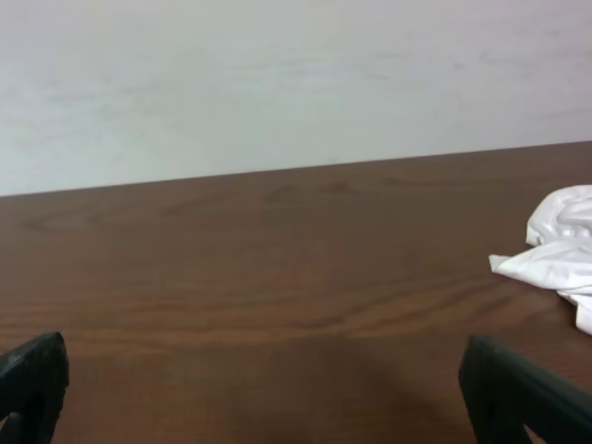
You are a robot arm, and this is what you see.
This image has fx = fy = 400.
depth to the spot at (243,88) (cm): 55
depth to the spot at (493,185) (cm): 53
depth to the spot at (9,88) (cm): 52
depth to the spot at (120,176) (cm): 60
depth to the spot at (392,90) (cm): 57
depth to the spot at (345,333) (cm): 33
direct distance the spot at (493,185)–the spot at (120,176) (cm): 53
